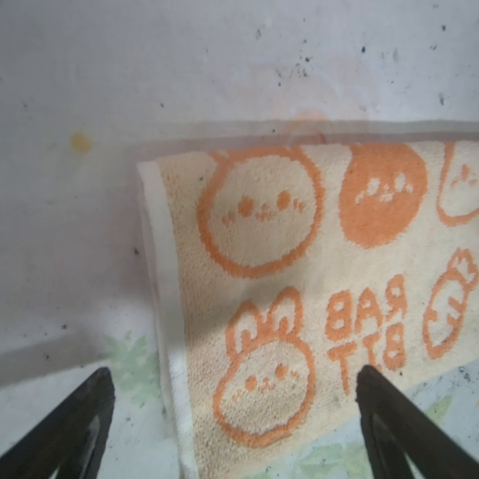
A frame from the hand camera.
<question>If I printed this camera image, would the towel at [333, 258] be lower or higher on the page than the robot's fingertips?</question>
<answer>In the camera image, the towel at [333, 258] appears higher than the robot's fingertips.</answer>
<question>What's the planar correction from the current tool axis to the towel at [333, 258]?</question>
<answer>Shift 4.3 centimeters right and 2.5 centimeters up.</answer>
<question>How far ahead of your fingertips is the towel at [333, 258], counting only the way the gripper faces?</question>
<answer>It's 3.7 centimeters.</answer>
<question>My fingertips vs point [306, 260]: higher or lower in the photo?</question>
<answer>The fingertips are lower in the photo.</answer>
